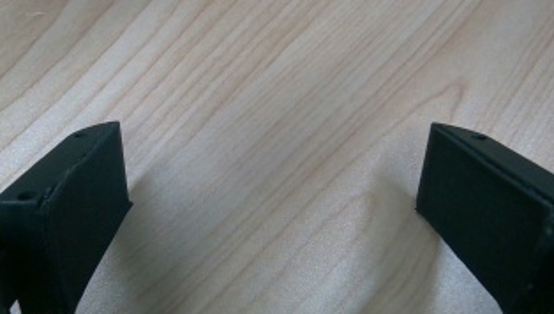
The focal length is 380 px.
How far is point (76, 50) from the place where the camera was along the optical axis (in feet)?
0.39

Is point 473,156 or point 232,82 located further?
point 232,82

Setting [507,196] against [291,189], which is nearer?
[507,196]

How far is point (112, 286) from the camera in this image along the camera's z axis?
0.300 feet

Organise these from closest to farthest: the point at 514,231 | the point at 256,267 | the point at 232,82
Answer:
the point at 514,231, the point at 256,267, the point at 232,82

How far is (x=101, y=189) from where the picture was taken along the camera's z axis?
77 mm

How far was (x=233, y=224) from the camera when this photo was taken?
0.329ft

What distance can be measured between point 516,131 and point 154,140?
0.11m

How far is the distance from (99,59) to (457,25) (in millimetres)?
121

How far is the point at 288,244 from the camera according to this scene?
0.10 metres

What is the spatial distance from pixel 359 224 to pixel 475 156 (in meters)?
0.04

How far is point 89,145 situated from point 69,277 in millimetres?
26

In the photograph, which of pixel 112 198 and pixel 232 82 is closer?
pixel 112 198

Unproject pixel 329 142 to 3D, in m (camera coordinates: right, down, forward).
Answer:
(0.015, -0.004, 0.112)

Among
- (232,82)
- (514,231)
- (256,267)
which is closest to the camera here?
(514,231)

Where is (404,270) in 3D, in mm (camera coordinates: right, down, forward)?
(32, 28, 100)

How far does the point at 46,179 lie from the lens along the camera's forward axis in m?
0.06

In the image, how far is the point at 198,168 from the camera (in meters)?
0.11

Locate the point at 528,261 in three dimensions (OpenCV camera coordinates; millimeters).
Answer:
(41, 17, 67)

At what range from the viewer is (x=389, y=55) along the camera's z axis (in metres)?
0.13

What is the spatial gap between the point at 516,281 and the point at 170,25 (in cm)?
11.5

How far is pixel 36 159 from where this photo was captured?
102mm

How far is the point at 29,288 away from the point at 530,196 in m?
0.09
